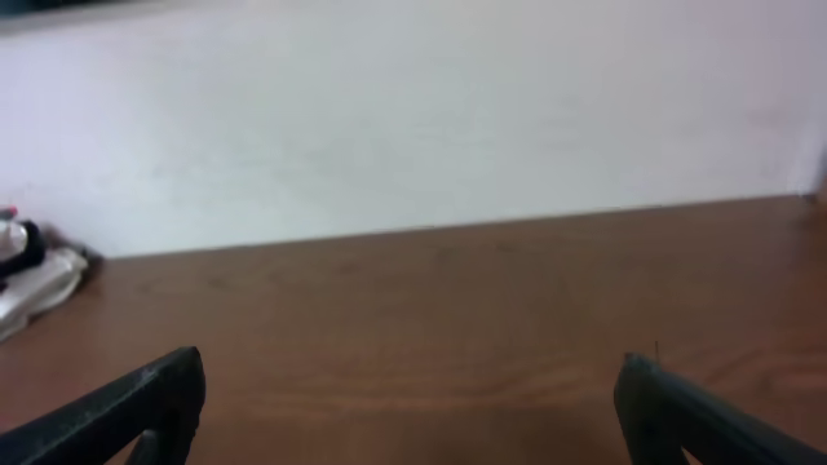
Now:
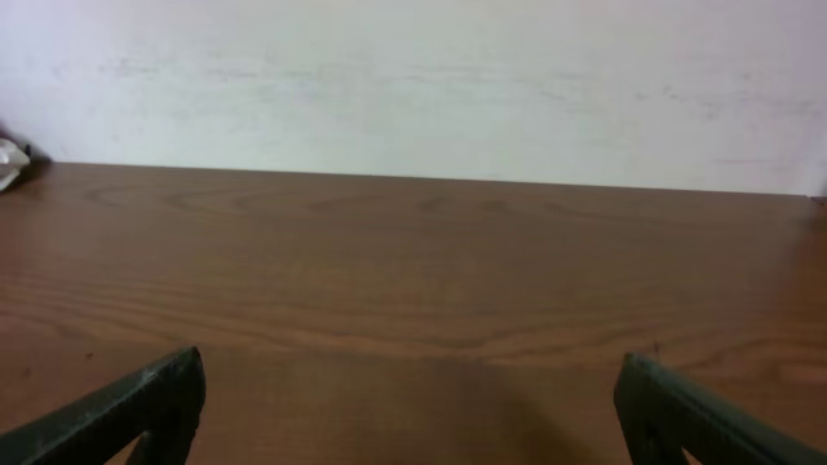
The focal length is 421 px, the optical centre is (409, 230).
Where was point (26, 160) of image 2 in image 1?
[84, 263]
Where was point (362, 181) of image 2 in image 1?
[379, 238]
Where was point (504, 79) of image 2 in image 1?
[495, 129]
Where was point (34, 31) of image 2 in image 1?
[82, 153]
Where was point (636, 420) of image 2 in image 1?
on the gripper
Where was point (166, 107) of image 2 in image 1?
[197, 198]
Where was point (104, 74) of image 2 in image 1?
[141, 178]
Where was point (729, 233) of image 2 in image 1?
[731, 242]
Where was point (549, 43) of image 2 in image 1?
[531, 91]
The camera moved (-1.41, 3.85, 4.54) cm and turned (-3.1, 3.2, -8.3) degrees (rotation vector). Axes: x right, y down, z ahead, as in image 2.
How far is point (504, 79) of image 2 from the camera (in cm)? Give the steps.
In image 1: (495, 129)
Lens distortion: small
With the camera's turn undone = (495, 129) rotated by (3.1, -3.2, 8.3) degrees = (487, 118)
Shift in y = 118 - 79 = 39 px
Pixels from centre = 118 - 230 = -112 px
Depth = (focal length * move down - pixels from centre * move ahead) / shift = (421 * 3.85 - (-112) * 4.54) / 39 = (1620.85 - (-508.48)) / 39 = 2129.33 / 39 = 54.6 cm
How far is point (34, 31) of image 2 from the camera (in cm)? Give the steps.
In image 1: (82, 153)
Lens distortion: small
With the camera's turn undone = (82, 153) rotated by (3.1, -3.2, 8.3) degrees = (55, 74)
Shift in y = 74 - 31 = 43 px
Pixels from centre = 74 - 230 = -156 px
Depth = (focal length * move down - pixels from centre * move ahead) / shift = (421 * 3.85 - (-156) * 4.54) / 43 = (1620.85 - (-708.24)) / 43 = 2329.09 / 43 = 54.2 cm
